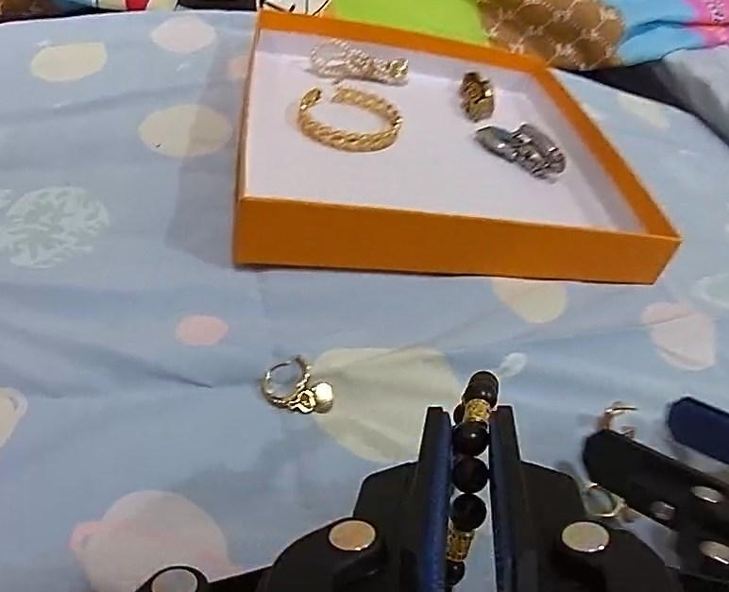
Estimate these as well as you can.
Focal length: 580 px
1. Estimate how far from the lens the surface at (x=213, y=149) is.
27.7 cm
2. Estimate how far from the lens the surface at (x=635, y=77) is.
52.5 cm
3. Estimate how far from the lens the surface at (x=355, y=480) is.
17.7 cm
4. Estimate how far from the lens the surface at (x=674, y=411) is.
19.5 cm
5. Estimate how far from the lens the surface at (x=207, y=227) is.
24.0 cm
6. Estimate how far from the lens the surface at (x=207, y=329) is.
20.5 cm
